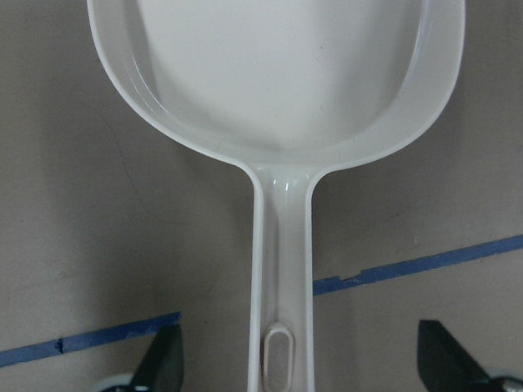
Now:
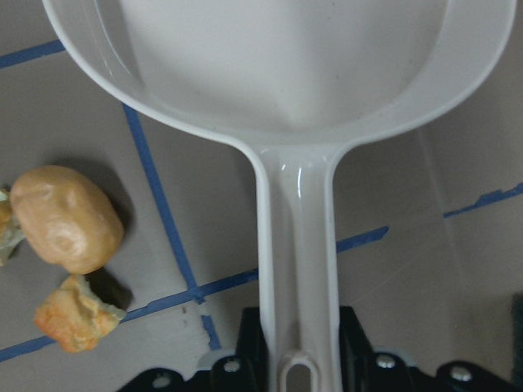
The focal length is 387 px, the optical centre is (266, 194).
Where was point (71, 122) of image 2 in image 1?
out of view
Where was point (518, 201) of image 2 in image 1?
[358, 294]
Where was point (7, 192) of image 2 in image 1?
out of view
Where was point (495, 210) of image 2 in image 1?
[326, 303]
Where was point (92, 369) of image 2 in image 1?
out of view
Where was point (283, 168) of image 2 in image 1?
moved
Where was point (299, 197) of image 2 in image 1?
moved
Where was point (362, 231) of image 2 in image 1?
[140, 317]
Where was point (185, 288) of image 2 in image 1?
out of view
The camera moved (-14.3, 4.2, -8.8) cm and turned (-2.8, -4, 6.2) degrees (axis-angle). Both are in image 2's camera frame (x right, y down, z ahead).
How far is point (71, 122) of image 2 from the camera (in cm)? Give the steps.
Match in image 1: out of view, so can't triangulate
Depth by eye ≈ 33.1 cm
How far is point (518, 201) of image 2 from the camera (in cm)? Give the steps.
Match in image 1: (358, 294)
Lens distortion: small
Corrected for the turn = (358, 294) rotated by (2.8, 4, -6.2) degrees = (395, 264)
Disparity in x = 395 - 518 = -123 px
Pixels from centre = 395 - 266 = 129 px
Depth = (focal length * move right - pixels from centre * move ahead) / disparity = (387 * (-14.3) - 129 * (-8.8)) / (-123) = (-5534.1 - (-1135.2)) / (-123) = -4398.9 / (-123) = 35.8 cm
